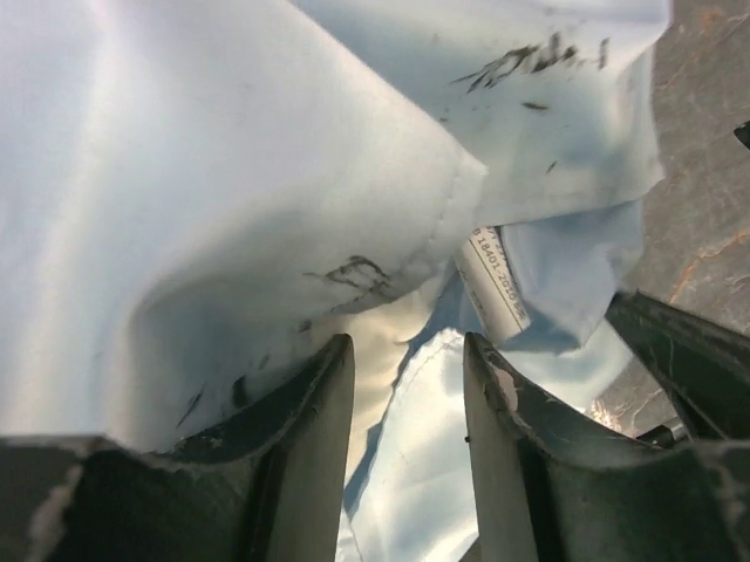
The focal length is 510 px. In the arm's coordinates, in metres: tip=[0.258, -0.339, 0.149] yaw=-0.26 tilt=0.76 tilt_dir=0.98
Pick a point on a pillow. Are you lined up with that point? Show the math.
Pillow: pixel (380, 363)
Spot straight below the gripper: (393, 332)
Offset right in the image ~ -0.004 m
Offset up in the image ~ -0.011 m
Image right, in the arm's axes = (cos(yaw), sin(yaw)) = (cos(-0.26), sin(-0.26)) = (0.966, -0.257)
Image up, in the arm's axes = (-sin(yaw), cos(yaw)) = (0.257, 0.966)
Move = offset right * image right + offset up * image up = -0.004 * (0.966, -0.257) + (-0.011) * (0.257, 0.966) = (-0.007, -0.010) m
Goal = tip + move = (0.258, -0.339) + (-0.007, -0.010) = (0.251, -0.349) m
Length of the move = sqrt((-0.007)**2 + (-0.010)**2) = 0.012 m
Lined up (within 0.02 m)? 0.012 < 0.02, so yes
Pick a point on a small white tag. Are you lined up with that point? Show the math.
Small white tag: pixel (491, 281)
Spot straight below the gripper: (393, 332)
Offset right in the image ~ 0.018 m
Offset up in the image ~ 0.020 m
Image right, in the arm's axes = (cos(yaw), sin(yaw)) = (cos(-0.26), sin(-0.26)) = (0.966, -0.257)
Image up, in the arm's axes = (-sin(yaw), cos(yaw)) = (0.257, 0.966)
Move = offset right * image right + offset up * image up = 0.018 * (0.966, -0.257) + 0.020 * (0.257, 0.966) = (0.023, 0.015) m
Goal = tip + move = (0.258, -0.339) + (0.023, 0.015) = (0.281, -0.324) m
Length of the move = sqrt(0.023**2 + 0.015**2) = 0.027 m
Lined up (within 0.02 m)? 0.027 >= 0.02, so no
